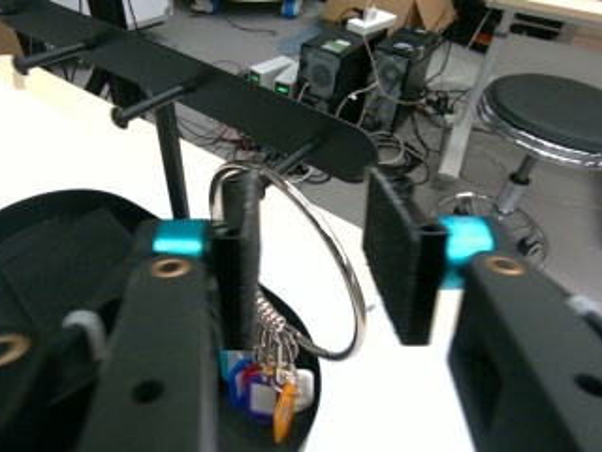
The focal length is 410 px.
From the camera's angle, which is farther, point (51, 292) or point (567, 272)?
point (567, 272)

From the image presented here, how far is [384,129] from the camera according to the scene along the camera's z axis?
1662mm

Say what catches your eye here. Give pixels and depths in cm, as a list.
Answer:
- black rack (192, 89): 17.9 cm

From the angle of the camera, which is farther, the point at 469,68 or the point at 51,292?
the point at 469,68

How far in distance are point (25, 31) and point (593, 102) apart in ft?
3.320

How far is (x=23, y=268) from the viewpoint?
11.53 inches

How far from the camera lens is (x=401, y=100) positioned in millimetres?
1584

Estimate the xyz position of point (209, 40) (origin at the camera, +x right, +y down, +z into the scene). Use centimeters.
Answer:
(-50.9, -103.2, 224.4)

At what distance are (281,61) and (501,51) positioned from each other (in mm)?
846

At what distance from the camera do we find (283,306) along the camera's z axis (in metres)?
0.280

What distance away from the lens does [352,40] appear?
4.825ft

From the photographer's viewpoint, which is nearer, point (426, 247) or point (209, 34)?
point (426, 247)

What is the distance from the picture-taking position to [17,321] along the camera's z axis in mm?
283

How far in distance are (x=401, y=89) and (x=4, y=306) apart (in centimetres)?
149.7

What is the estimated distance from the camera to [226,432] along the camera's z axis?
242 mm

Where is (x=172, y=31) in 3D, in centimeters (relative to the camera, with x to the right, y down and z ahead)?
(-74.1, -111.9, 230.2)

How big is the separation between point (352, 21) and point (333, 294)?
144.2 cm

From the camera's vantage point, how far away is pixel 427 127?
1.768m
